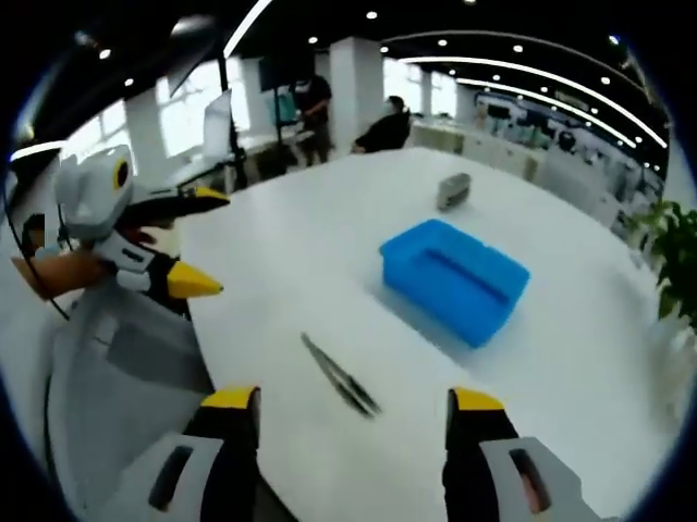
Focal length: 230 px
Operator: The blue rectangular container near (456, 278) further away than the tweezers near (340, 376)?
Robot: Yes.
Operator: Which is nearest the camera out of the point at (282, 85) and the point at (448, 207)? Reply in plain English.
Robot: Between the point at (282, 85) and the point at (448, 207), the one more in the foreground is the point at (448, 207).
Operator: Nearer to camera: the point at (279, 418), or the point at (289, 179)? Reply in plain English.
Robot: Of the point at (279, 418) and the point at (289, 179), the camera is closer to the point at (279, 418).
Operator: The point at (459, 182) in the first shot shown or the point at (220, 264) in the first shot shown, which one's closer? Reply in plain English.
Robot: Out of the point at (220, 264) in the first shot shown and the point at (459, 182) in the first shot shown, closest to the camera is the point at (220, 264) in the first shot shown.
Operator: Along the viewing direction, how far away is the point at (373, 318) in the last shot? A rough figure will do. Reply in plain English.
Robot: Measured from the camera, the point at (373, 318) in the last shot is 26 centimeters away.
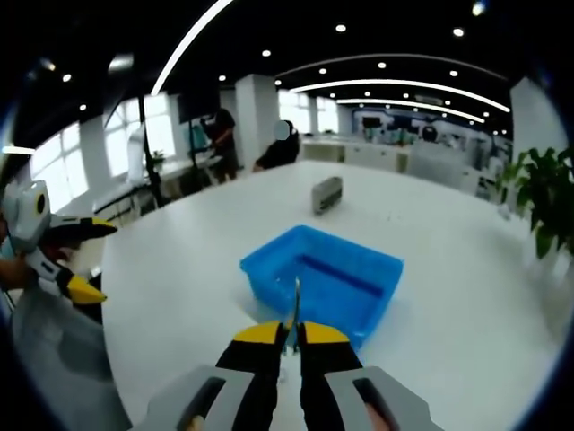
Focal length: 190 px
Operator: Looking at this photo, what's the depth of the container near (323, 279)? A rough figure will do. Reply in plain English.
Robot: In this image, the depth of the container near (323, 279) is roughly 26 centimeters.
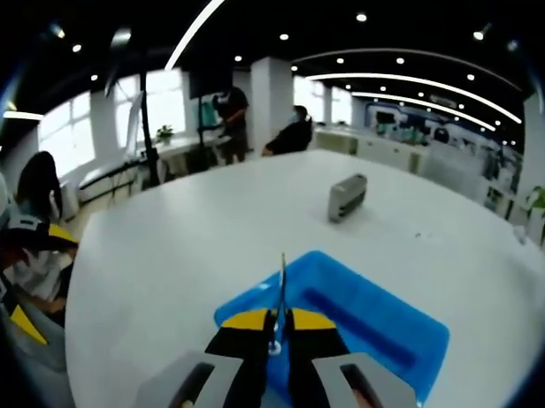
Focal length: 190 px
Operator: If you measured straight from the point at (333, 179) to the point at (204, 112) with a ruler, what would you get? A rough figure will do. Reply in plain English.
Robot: Measured point to point, the point at (333, 179) and the point at (204, 112) are 138 centimeters apart.
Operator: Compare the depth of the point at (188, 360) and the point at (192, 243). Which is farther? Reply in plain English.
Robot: Seen from the camera, of the point at (188, 360) and the point at (192, 243) the further one is the point at (192, 243).
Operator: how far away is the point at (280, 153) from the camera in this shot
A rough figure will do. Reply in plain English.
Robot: The camera's distance to the point at (280, 153) comes out to 191 centimeters.
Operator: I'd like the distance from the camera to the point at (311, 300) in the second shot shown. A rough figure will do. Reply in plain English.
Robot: The point at (311, 300) in the second shot shown has a depth from the camera of 23 centimeters.
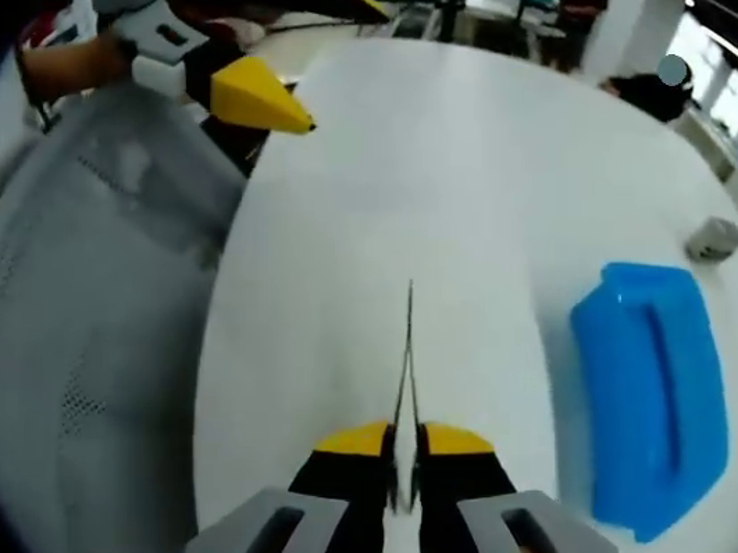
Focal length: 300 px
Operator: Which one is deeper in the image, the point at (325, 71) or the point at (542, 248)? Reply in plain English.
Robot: From the camera's viewpoint, the farther of the point at (542, 248) and the point at (325, 71) is the point at (325, 71).
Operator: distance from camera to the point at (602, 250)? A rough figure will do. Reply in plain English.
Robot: The picture puts the point at (602, 250) at a depth of 20 centimeters.
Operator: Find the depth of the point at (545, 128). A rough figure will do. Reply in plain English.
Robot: The point at (545, 128) appears at a camera distance of 29 centimeters.
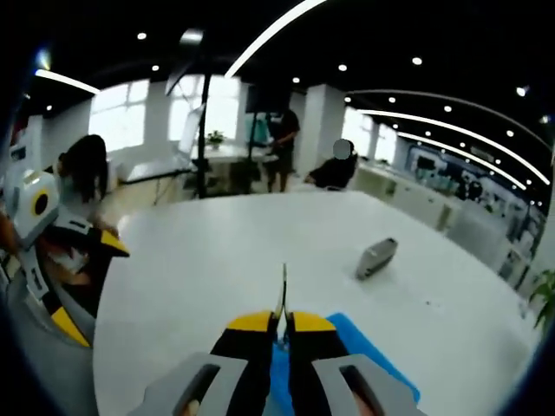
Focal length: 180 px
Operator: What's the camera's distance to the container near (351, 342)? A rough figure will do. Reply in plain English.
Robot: From the lens, the container near (351, 342) is about 18 centimeters away.
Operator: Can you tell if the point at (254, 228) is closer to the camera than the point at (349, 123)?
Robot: Yes.
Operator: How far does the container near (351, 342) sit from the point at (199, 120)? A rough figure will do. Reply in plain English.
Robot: The direct distance between the point at (199, 120) and the container near (351, 342) works out to 73 centimeters.
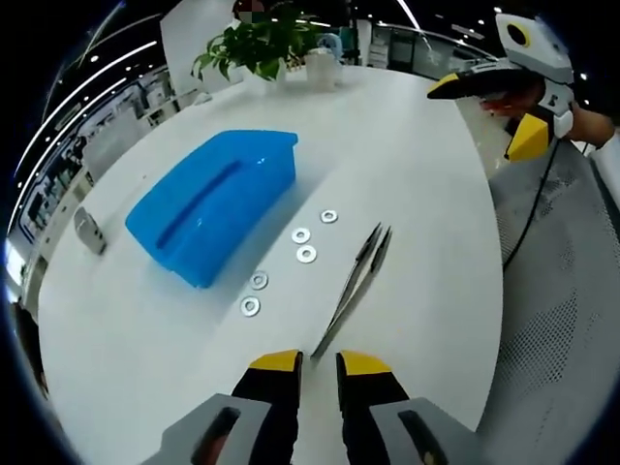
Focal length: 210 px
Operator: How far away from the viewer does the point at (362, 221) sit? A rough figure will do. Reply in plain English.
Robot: The point at (362, 221) sits 18 centimeters from the camera.
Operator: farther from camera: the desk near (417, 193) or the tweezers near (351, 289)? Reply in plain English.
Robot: Of the pair the desk near (417, 193) and the tweezers near (351, 289), the one farther out is the desk.
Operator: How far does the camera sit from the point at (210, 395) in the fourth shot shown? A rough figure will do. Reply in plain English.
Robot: The camera sees the point at (210, 395) in the fourth shot shown at a depth of 15 centimeters.
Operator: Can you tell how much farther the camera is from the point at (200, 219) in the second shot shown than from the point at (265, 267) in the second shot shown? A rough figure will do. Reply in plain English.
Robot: How much farther the point at (200, 219) in the second shot shown is than the point at (265, 267) in the second shot shown from the camera: 22 centimeters.
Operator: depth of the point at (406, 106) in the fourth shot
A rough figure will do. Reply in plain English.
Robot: Relative to the camera, the point at (406, 106) in the fourth shot sits at a depth of 30 centimeters.
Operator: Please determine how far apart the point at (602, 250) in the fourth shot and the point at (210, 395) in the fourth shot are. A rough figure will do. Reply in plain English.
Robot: The straight-line distance between the point at (602, 250) in the fourth shot and the point at (210, 395) in the fourth shot is 32 centimeters.
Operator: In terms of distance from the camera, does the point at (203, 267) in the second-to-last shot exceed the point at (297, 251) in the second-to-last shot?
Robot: No.
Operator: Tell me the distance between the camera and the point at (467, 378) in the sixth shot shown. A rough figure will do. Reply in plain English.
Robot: From the lens, the point at (467, 378) in the sixth shot shown is about 10 centimeters away.
